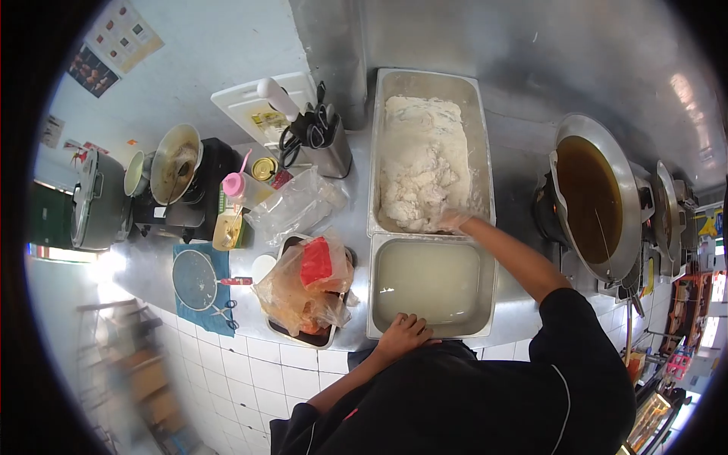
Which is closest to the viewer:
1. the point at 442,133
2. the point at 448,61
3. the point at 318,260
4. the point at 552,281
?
the point at 552,281

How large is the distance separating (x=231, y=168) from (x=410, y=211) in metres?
0.648

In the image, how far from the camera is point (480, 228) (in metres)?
0.478

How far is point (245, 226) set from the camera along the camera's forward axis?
684mm

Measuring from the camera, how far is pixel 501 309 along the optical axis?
2.141 ft

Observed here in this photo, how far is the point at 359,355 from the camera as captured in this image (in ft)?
2.102

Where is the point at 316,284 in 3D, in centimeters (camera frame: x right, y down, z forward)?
(-14.7, 12.3, 46.4)

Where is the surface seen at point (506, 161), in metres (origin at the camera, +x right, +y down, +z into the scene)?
(0.464, -0.247, 0.790)

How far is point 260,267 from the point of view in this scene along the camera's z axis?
625mm

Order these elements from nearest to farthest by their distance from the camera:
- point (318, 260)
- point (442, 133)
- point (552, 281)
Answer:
point (552, 281) → point (318, 260) → point (442, 133)

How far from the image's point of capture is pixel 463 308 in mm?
604

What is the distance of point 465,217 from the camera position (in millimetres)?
527

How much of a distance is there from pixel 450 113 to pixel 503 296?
674 mm

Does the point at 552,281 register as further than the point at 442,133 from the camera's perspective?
No

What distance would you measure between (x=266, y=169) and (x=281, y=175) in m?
0.048

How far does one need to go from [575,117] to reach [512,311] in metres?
0.655

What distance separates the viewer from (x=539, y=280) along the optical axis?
0.342m

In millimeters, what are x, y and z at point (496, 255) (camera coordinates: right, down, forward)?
(227, 60, 441)

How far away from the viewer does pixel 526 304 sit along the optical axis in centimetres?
64.2

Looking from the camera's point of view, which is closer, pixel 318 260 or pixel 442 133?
pixel 318 260

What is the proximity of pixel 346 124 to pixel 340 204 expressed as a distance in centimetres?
26.4

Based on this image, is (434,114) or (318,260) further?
(434,114)

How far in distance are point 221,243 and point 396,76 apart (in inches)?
31.39
